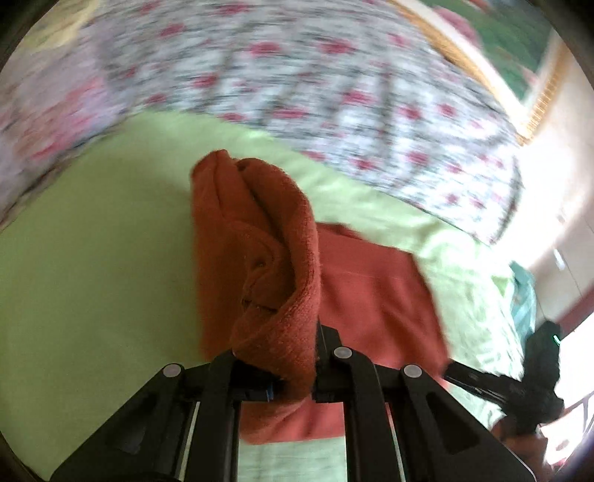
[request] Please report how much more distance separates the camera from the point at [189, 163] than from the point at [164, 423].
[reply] approximately 10.7 inches
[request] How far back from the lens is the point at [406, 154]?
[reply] approximately 15.5 inches
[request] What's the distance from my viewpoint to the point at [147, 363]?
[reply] approximately 6.3 inches
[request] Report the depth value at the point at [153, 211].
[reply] approximately 10.0 inches
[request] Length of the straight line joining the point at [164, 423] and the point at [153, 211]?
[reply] approximately 10.9 inches
